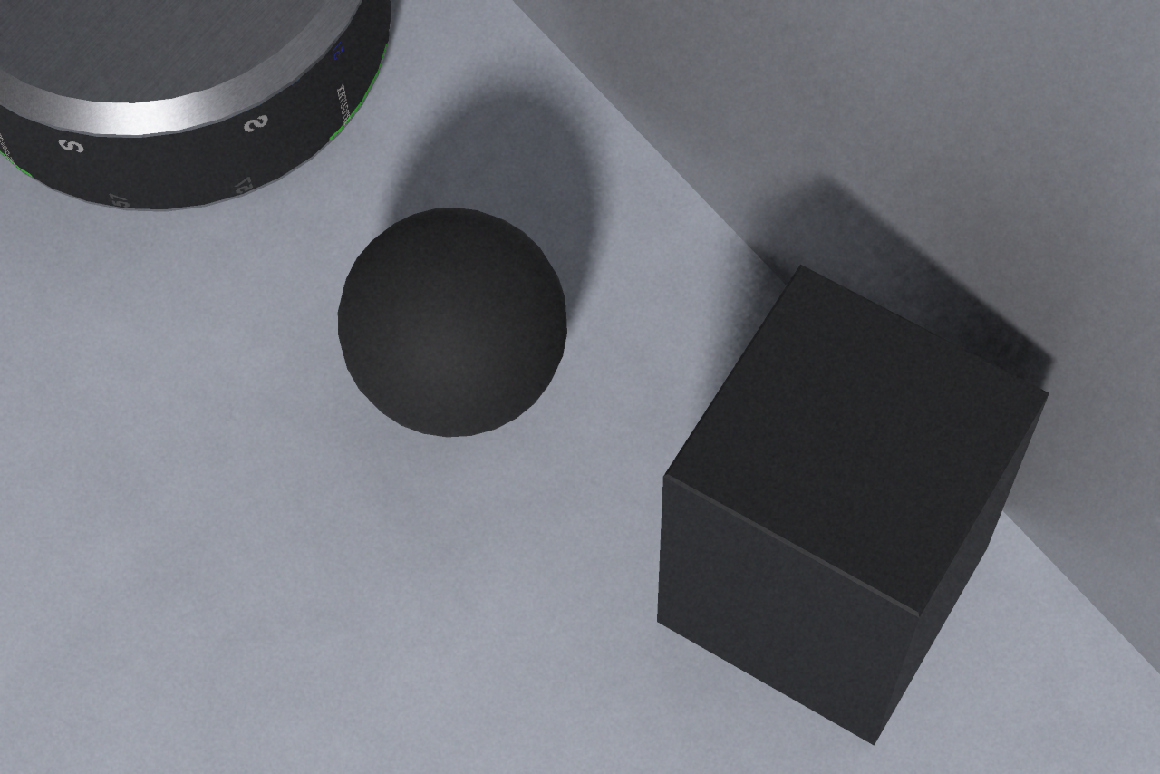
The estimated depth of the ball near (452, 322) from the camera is 372 mm.
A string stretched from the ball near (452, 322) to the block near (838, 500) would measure 78 mm.
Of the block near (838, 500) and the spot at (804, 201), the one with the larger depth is the spot at (804, 201).
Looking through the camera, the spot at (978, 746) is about 379 mm away.
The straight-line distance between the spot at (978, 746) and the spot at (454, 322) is 113 mm.
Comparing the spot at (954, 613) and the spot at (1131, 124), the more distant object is the spot at (954, 613).
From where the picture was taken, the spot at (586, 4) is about 415 mm away.
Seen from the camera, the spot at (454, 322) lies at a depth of 372 mm.
